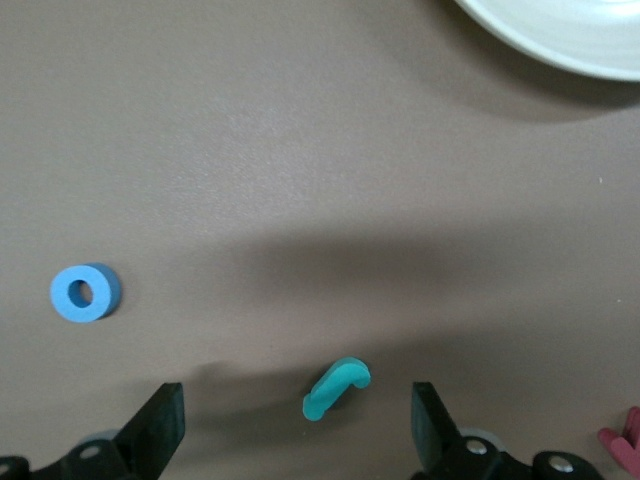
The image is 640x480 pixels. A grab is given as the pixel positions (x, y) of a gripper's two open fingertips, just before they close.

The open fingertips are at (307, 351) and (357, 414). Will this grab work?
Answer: Yes

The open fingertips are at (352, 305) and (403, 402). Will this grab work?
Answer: No

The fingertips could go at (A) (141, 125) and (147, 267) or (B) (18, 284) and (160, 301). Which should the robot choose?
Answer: B

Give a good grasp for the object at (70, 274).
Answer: [[68, 239], [110, 341]]

